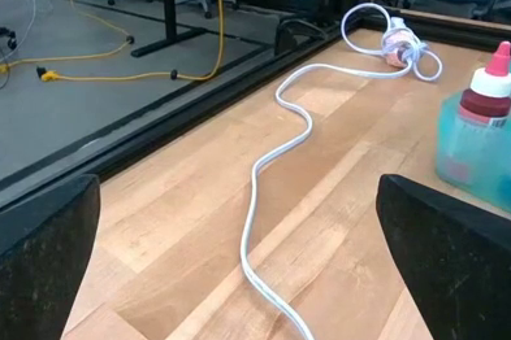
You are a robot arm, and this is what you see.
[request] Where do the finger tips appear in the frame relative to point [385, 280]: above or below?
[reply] Above.
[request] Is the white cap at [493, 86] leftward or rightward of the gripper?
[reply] Right.
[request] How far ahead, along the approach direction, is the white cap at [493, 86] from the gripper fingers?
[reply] About 21.2cm.
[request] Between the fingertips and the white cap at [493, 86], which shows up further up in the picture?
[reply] The white cap at [493, 86].
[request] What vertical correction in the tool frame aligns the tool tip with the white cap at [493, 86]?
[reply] Down 2.6cm.
